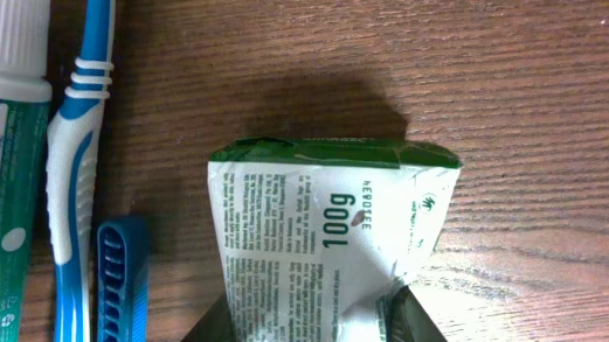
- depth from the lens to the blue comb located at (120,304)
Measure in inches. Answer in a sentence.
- The blue comb located at (120,304) sits about 3.8 inches away.
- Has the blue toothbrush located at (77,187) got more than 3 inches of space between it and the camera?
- Yes
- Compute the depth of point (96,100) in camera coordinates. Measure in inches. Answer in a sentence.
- I'd say 3.5 inches.
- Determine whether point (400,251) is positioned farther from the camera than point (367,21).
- No
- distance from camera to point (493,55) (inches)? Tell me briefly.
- Around 4.2 inches.
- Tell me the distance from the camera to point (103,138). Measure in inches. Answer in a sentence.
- The camera is 3.9 inches from point (103,138).
